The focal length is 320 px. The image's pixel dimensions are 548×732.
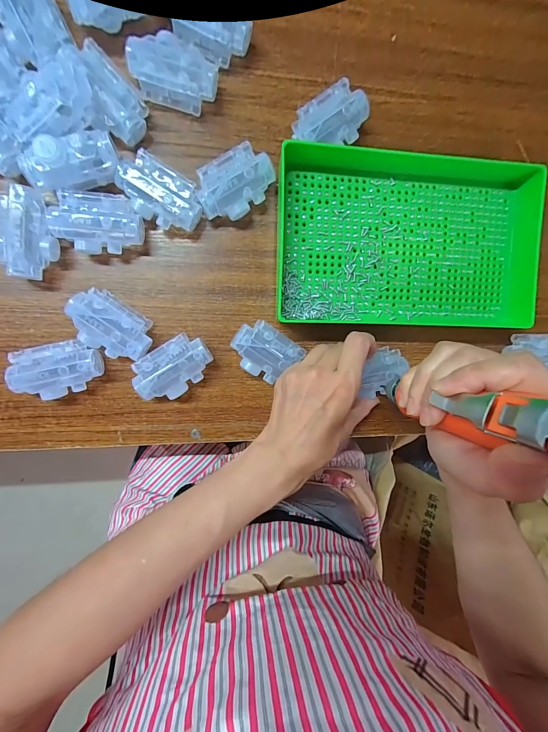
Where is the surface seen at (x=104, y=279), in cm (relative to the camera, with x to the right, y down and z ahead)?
(-15.3, -7.8, 28.9)

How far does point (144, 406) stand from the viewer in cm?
30.5

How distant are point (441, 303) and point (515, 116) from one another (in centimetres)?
20.2

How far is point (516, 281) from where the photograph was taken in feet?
1.03

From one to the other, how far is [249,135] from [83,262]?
18.8 cm

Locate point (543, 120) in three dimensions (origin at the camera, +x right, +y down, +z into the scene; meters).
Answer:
(0.270, -0.246, 0.321)

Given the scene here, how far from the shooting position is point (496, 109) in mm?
318

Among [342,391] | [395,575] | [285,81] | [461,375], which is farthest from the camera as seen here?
[395,575]

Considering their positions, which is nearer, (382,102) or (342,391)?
(342,391)

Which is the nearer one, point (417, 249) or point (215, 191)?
point (215, 191)

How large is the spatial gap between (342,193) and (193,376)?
0.22 metres

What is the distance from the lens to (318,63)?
294 mm

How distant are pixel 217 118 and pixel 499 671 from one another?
1.717 feet

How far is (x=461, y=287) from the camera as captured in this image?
32.0 centimetres

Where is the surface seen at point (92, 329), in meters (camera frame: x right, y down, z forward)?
(-0.152, -0.030, 0.268)

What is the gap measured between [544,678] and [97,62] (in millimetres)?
578

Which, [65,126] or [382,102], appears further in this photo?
[382,102]

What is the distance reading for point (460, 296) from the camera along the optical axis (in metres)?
0.32

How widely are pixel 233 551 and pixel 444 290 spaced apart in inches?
12.94

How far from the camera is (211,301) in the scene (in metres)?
0.30

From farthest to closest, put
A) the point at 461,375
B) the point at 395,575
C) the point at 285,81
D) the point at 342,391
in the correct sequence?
the point at 395,575 → the point at 285,81 → the point at 342,391 → the point at 461,375

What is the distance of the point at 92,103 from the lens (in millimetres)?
250

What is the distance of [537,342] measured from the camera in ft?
1.04
